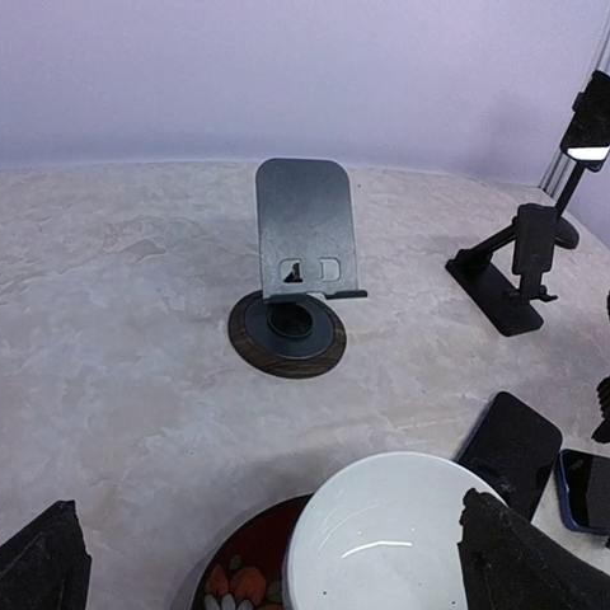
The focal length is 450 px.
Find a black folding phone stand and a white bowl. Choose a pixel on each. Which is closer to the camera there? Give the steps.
Black folding phone stand: at (286, 333), depth: about 33.9 cm
White bowl: at (376, 534), depth: about 20.2 cm
Compare the depths: 20.2 < 33.9
Closer: white bowl
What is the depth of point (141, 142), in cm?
55.0
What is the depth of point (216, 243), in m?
0.43
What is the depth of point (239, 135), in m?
0.58
